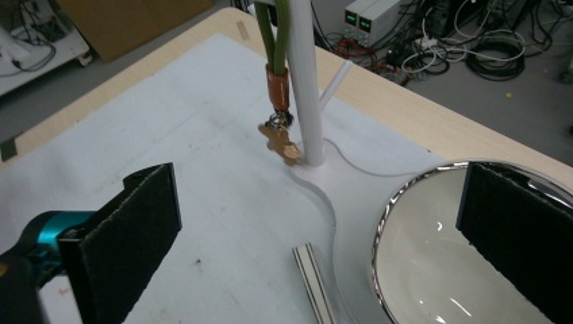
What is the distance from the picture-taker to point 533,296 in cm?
6.6

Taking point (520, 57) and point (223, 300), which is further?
point (520, 57)

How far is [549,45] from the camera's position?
123.7 centimetres

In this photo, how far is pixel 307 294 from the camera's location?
9.90 inches

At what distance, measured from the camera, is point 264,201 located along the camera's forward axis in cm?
30.7

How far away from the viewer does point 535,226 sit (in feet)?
0.207

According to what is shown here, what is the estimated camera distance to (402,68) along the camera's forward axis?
127.2cm

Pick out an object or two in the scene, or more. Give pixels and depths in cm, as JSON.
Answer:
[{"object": "white post", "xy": [306, 81], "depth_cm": 21.2}, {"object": "keychain", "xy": [279, 107], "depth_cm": 22.2}]

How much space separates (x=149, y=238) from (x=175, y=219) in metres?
0.013

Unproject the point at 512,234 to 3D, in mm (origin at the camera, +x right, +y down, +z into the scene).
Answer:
(53, 17, 69)

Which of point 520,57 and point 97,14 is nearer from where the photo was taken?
point 520,57

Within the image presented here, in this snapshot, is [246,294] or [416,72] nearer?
[246,294]

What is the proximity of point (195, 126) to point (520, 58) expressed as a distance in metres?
1.415

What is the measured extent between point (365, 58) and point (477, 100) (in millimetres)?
505

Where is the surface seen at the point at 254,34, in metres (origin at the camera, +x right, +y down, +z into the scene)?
(-0.055, -0.221, 0.508)

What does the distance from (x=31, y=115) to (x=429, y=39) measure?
6.417 feet

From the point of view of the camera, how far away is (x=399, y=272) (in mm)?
224

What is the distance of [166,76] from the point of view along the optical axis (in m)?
0.453
